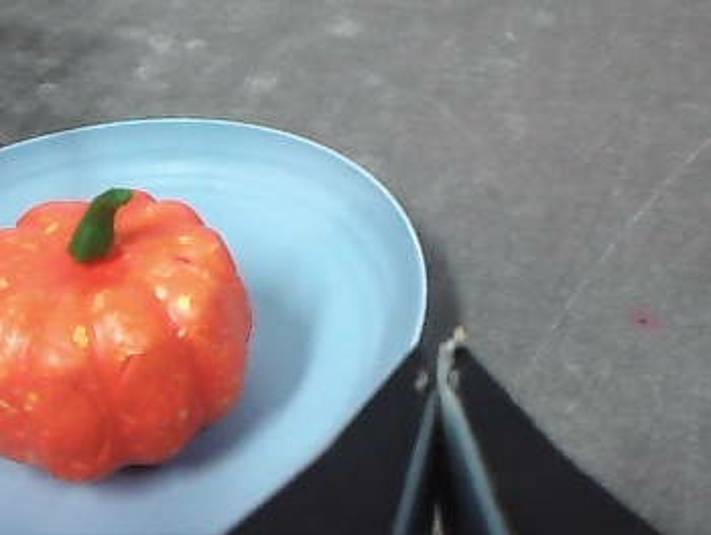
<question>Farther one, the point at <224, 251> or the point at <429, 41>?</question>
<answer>The point at <429, 41> is farther.</answer>
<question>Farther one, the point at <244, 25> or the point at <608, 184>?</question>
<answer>The point at <244, 25> is farther.</answer>
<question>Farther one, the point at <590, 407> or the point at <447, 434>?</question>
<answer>The point at <590, 407> is farther.</answer>
